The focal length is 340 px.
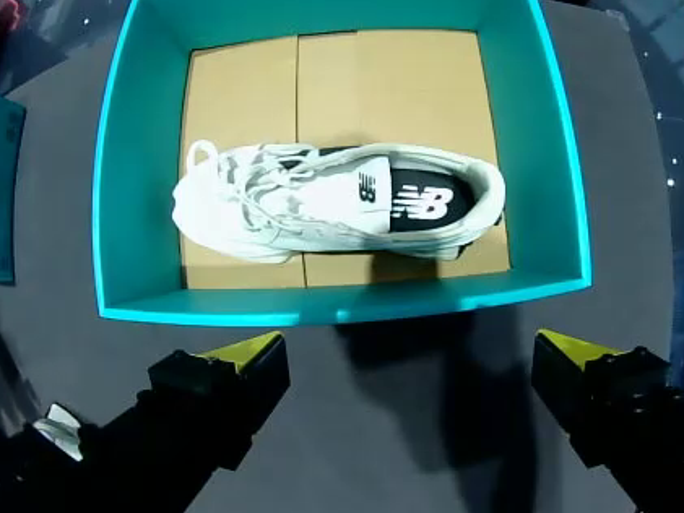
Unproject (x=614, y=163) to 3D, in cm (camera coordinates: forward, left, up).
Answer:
(32.1, -33.9, 11.1)

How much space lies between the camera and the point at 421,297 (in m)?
0.223

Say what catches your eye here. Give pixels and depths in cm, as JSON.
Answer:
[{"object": "white shoe", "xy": [338, 198], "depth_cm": 24.2}]

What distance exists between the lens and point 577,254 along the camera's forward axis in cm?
19.9

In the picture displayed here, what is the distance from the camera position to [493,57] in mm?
293

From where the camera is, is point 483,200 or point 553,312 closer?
point 483,200

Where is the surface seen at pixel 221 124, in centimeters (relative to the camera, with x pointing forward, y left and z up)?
(35.0, 14.0, 14.1)

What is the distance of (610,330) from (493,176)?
29.8 centimetres

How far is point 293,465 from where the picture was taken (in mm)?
361

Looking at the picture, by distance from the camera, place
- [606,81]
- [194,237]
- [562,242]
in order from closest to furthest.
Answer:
[562,242] < [194,237] < [606,81]

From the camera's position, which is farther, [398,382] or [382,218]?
[398,382]

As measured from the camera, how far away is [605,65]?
0.316m

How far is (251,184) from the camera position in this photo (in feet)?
0.849

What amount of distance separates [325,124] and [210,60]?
0.578ft

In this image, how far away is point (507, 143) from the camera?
29.8cm

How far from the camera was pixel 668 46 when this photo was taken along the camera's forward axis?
88.6 centimetres

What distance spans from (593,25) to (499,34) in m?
0.237

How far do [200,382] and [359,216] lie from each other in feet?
0.591
